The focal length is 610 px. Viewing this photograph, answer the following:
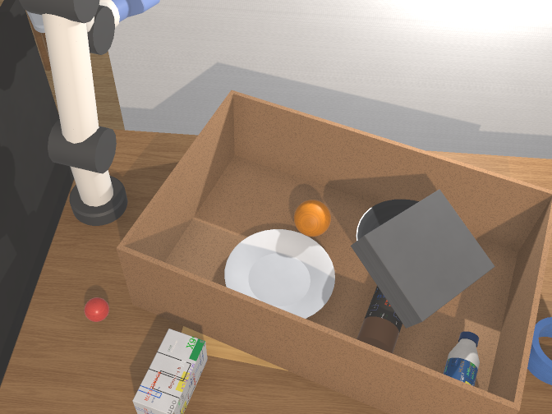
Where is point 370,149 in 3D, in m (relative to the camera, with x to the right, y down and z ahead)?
(0.171, -0.103, 1.110)

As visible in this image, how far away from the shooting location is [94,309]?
3.280ft

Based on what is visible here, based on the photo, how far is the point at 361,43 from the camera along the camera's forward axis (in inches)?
54.10

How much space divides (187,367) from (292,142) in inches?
18.90

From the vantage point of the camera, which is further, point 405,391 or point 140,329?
point 140,329

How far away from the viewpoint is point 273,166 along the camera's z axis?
1.252 m

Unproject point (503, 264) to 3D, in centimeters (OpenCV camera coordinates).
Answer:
(41.7, 10.4, 113.2)

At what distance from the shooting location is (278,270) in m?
1.098

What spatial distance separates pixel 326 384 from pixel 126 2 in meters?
0.747

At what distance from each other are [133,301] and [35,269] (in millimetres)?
320

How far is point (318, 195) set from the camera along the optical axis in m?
1.218

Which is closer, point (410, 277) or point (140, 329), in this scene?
point (410, 277)

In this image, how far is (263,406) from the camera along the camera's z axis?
95.0 centimetres

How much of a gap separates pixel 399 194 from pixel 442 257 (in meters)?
0.231

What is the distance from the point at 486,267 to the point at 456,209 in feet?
0.580

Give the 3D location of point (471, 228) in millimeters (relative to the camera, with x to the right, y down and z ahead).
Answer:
(366, 41, 1154)

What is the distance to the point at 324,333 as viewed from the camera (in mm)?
847

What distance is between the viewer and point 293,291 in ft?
3.520

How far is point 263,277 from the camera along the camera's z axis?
108.8 cm

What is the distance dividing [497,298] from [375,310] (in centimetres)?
24.3
